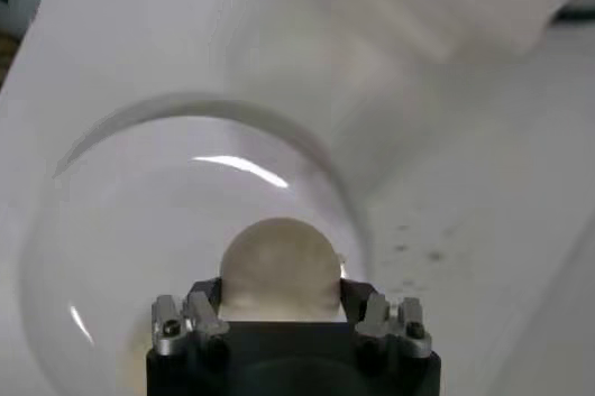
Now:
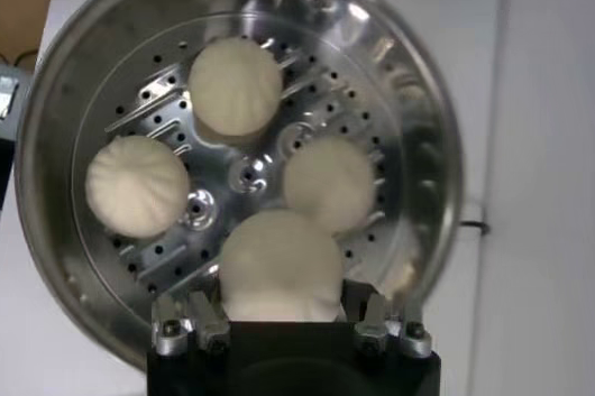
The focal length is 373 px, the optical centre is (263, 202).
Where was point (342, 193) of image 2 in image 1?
out of view
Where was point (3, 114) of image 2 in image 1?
out of view
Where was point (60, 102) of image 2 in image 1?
out of view
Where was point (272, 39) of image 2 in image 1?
out of view
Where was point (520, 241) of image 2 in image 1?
out of view
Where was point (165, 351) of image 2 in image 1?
on the gripper
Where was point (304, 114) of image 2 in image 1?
out of view
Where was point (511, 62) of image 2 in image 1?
out of view
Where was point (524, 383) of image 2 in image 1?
out of view
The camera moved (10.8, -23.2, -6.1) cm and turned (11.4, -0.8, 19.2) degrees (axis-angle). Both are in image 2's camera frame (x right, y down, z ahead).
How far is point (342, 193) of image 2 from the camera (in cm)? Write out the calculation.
Match in image 1: out of view, so can't triangulate
Depth by eye ≈ 28.1 cm
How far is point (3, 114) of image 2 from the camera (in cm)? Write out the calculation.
Match in image 1: out of view, so can't triangulate
Depth by eye ≈ 95.0 cm
